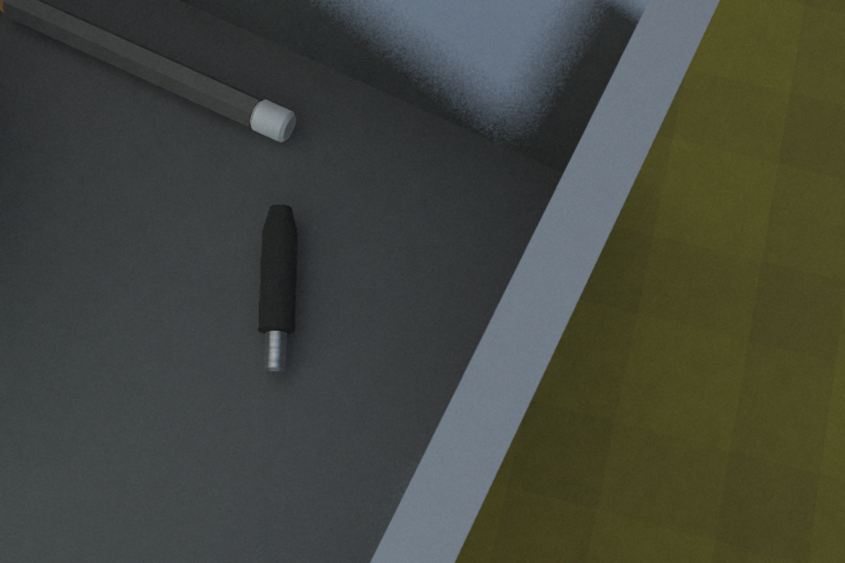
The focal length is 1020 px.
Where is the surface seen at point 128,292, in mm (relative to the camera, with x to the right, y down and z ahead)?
(-77, 3, 265)

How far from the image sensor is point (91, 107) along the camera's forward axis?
28.2 centimetres

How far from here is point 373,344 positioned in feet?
0.858

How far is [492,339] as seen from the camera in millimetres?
141

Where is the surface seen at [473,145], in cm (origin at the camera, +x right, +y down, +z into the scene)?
(1.4, -3.7, 27.9)

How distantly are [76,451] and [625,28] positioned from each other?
16.4 cm

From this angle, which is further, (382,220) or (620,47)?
(382,220)

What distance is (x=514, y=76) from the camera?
24.3 centimetres

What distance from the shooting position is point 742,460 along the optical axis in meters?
0.256

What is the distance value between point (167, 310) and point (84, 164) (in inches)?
1.92

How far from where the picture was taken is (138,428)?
25.4 cm

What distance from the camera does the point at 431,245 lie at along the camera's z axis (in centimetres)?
27.0

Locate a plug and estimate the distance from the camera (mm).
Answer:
(277, 285), 256 mm

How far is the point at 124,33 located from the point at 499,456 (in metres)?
0.203

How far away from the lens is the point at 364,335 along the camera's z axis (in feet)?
0.860

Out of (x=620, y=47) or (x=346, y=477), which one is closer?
(x=620, y=47)

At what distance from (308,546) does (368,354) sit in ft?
0.162

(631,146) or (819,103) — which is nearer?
(631,146)
